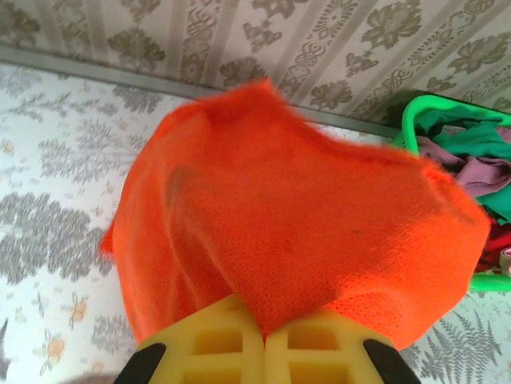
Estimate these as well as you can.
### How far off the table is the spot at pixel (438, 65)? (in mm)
128

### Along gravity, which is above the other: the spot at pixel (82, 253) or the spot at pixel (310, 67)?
spot at pixel (310, 67)

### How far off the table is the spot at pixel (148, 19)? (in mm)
76

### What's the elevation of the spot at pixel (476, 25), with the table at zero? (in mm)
190

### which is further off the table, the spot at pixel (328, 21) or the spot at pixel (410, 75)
spot at pixel (328, 21)

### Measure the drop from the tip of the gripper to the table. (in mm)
269

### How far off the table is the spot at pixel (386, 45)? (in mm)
132

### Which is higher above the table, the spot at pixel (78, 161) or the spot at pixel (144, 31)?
spot at pixel (144, 31)

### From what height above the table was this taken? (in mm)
363

